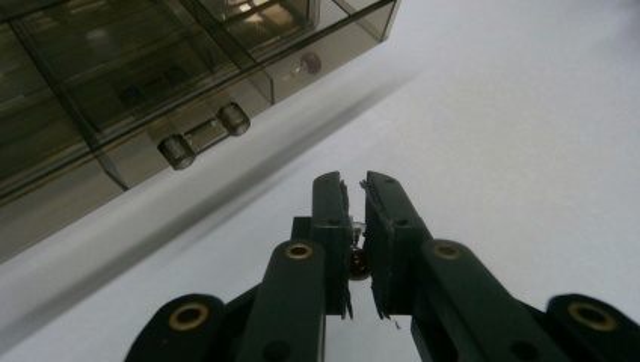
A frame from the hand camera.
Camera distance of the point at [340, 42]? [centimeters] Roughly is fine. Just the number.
15
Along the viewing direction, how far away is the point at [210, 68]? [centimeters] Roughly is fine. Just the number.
19
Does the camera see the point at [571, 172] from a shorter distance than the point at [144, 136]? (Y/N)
N
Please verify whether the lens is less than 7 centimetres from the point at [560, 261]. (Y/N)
N
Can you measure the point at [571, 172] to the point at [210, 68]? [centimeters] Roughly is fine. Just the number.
22
